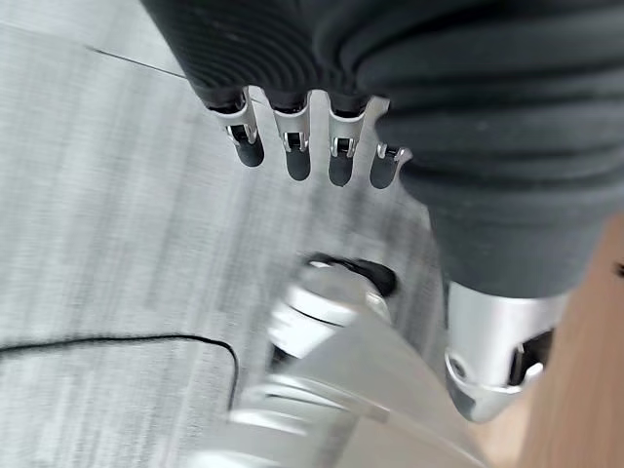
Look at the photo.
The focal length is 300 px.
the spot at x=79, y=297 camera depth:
22.0 inches.
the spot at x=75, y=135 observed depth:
21.9 inches.
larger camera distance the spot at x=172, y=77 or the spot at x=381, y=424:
The spot at x=172, y=77.
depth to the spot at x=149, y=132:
22.4 inches.
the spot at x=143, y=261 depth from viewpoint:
22.4 inches.
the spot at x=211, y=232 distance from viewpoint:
22.9 inches.
